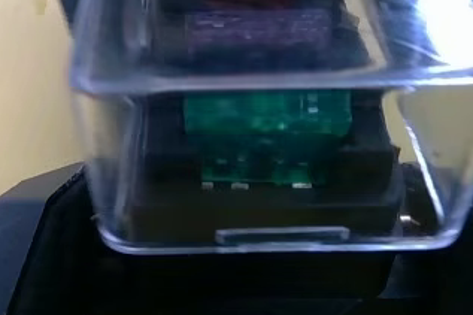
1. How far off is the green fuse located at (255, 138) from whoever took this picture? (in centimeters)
6.7 centimeters
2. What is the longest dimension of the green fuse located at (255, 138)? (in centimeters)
1.7 centimeters
